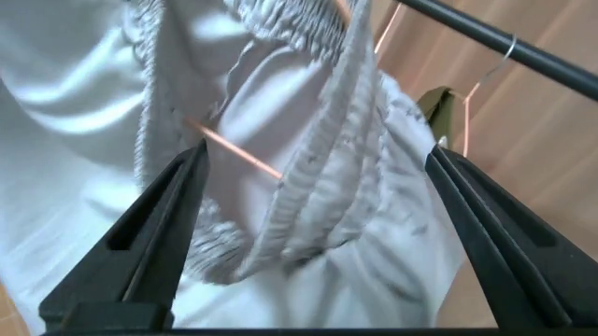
**Question:** the depth at the spot at pixel (470, 102)? In m, please. A rough figure will do. Digits only.
**Answer:** 0.58

**Question:** Distance from the spot at pixel (556, 142) to the spot at pixel (519, 171)? In m, please. A rough figure will do. Digits only.
**Answer:** 0.08

**Question:** I'd like to know the distance between the spot at pixel (470, 102) and the spot at pixel (583, 169). In m, please. A rough figure will do. Digits only.
**Answer:** 0.22

**Question:** Distance of the spot at pixel (539, 87) from the lens? In m, please. A rough figure will do. Digits only.
**Answer:** 0.51

**Question:** Where along the depth axis is the spot at pixel (556, 142), counting from the camera? In m, please. A rough figure will do. Digits only.
**Answer:** 0.53

**Question:** Can you tell how far the spot at pixel (555, 109) is from the camera? In m, please. A rough figure will do. Digits only.
**Answer:** 0.51

